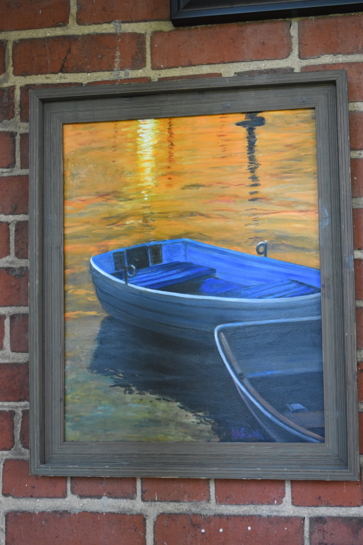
Find the real distance, not the image one, between the framed painting located at 194,280 and the red brick located at 221,43. Give it in m. A rough figure will do. Leave out the unit.
0.35
How far away does the framed painting located at 194,280 sit from the point where this was shot, in m? A rough figure will do. Leave out the unit.
0.92
Tell me the distance between the weathered wooden frame located at 330,260 and the spot at pixel 6,422. Give it in m. A rough figure will do. Leave out the unit.
0.53
Let me know the depth of the weathered wooden frame located at 330,260. Give it in m. A rough figure will do. Leave out the unit.
0.90
What distance is the red brick located at 221,43 from the camera at, in m? A rough figure will do. Leave out the unit.
0.93
Please report the distance between the lens and the spot at pixel 189,274. Give it in m. A rough figure will do. Leave out the unit.
0.92
